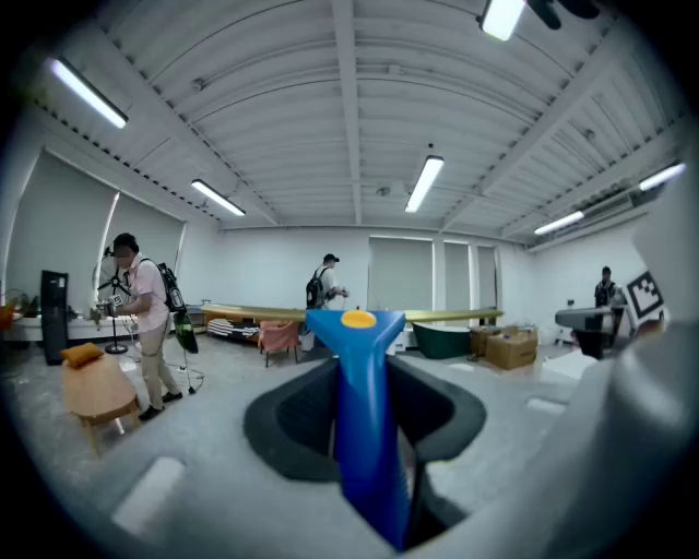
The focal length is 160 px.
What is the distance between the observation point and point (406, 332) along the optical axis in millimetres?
3332

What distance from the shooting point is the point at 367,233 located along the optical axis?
381.4cm

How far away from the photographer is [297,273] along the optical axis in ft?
12.036

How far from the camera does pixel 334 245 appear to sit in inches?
148.21

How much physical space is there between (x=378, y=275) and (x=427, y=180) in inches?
91.30

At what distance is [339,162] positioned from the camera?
1963 mm

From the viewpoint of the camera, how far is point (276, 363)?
93.38 inches

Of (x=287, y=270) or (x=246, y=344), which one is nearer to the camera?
(x=246, y=344)

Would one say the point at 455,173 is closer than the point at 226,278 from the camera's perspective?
Yes

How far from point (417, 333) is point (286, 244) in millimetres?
3530

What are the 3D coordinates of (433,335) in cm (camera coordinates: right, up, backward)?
(139.4, -107.0, -282.6)

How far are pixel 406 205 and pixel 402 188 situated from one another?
0.456m

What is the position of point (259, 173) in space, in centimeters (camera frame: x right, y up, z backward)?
(-150.8, 161.7, -206.1)

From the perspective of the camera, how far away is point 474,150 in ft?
4.778

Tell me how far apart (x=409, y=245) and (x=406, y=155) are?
2.313 m

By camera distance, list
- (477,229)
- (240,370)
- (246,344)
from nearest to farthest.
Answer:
1. (240,370)
2. (246,344)
3. (477,229)

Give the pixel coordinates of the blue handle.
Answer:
(364,426)

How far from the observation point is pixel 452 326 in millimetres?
3339
